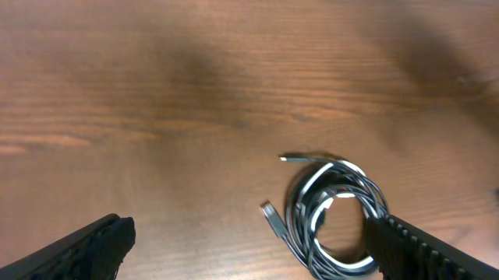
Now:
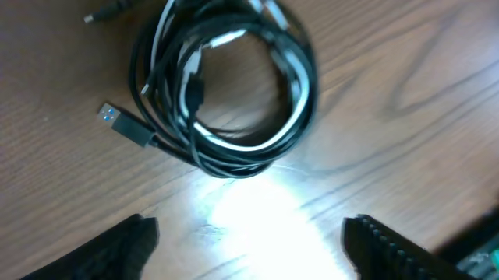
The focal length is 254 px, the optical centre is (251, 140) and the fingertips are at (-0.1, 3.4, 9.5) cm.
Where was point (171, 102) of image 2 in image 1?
[304, 219]
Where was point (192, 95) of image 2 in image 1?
[320, 220]
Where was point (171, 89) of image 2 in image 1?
[310, 213]
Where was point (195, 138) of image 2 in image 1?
[313, 247]
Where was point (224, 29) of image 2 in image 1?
[346, 191]
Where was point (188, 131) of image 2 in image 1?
[311, 240]
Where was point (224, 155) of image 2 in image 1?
[327, 264]
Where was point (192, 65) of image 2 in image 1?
[326, 204]
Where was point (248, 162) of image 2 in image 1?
[338, 274]
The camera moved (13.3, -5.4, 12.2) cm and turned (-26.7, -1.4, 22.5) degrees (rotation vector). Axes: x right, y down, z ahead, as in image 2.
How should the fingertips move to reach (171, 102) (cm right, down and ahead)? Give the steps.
Match in image 1: (304, 219)
Lens distortion: small
Without the rotation = (304, 219) rotated by (26.7, 1.4, -22.5) degrees = (313, 74)
Parallax in x = 313 − 171 = 142 px
Pixels from centre = 313 − 251 = 62 px
Depth = (focal length × move right − pixels from centre × move ahead) / parallax = (254 × 13.3 − 62 × 12.2) / 142 = (3378.2 − 756.4) / 142 = 2621.8 / 142 = 18.5 cm
Right of the camera = (x − centre x) × depth / focal length = (171 − 251) × 18.5 / 254 = -5.8 cm
Down from the camera = (y − centre y) × depth / focal length = (102 − 140) × 18.5 / 254 = -2.8 cm
Offset = (right, down, depth) − fingertips = (-5.8, -2.8, 18.5) − (-0.1, 3.4, 9.5) = (-5.7, -6.2, 9.0) cm
Between the fingers? no
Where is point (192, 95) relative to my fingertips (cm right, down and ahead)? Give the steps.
Match in image 1: (320, 220)
Lens distortion: small
Without the rotation = (320, 220) rotated by (26.7, 1.4, -22.5) degrees = (328, 68)
Parallax in x = 328 − 192 = 136 px
Pixels from centre = 328 − 251 = 77 px
Depth = (focal length × move right − pixels from centre × move ahead) / parallax = (254 × 13.3 − 77 × 12.2) / 136 = (3378.2 − 939.4) / 136 = 2438.8 / 136 = 17.9 cm
Right of the camera = (x − centre x) × depth / focal length = (192 − 251) × 17.9 / 254 = -4.2 cm
Down from the camera = (y − centre y) × depth / focal length = (95 − 140) × 17.9 / 254 = -3.2 cm
Offset = (right, down, depth) − fingertips = (-4.2, -3.2, 17.9) − (-0.1, 3.4, 9.5) = (-4.1, -6.6, 8.4) cm
Between the fingers? no
